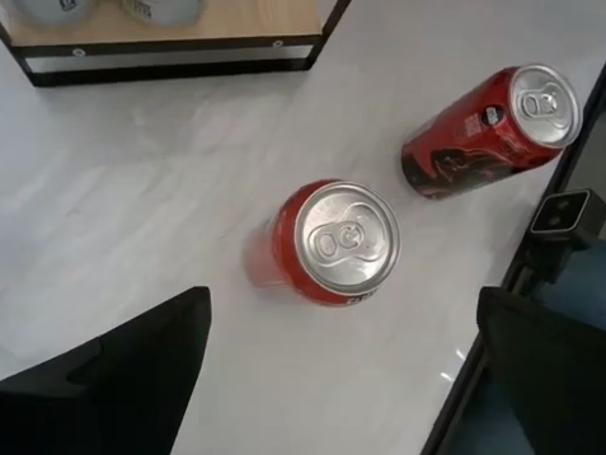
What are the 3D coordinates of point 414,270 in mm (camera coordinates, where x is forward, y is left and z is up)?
(338, -92, -35)

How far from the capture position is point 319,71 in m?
0.340

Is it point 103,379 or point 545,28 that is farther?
point 545,28

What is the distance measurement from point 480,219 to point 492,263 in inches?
1.59

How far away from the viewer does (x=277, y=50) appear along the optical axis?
0.979ft

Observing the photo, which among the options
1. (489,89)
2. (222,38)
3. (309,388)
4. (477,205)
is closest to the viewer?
(489,89)

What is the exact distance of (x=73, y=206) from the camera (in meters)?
0.272

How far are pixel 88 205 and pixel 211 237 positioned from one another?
0.275ft

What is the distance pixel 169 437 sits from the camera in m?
0.083

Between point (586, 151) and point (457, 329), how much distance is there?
0.241 metres

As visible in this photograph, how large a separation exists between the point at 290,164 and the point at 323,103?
61 mm

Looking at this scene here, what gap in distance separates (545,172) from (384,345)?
234 millimetres

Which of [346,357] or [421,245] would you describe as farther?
[421,245]

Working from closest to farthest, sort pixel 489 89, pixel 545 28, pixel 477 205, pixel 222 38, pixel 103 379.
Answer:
pixel 103 379, pixel 489 89, pixel 222 38, pixel 477 205, pixel 545 28

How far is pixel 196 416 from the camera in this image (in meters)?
0.275

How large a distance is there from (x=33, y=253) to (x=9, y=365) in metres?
0.069

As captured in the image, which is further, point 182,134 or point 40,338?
point 182,134

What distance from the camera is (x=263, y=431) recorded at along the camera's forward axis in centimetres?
28.6

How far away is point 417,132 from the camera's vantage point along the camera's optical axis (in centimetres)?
32.4

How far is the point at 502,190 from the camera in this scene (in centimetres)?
37.6

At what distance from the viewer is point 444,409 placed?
0.326 m

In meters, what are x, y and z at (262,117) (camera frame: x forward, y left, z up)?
(0.319, 0.031, 0.085)

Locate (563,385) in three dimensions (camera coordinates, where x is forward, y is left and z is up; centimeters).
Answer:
(7.5, -4.8, -2.9)
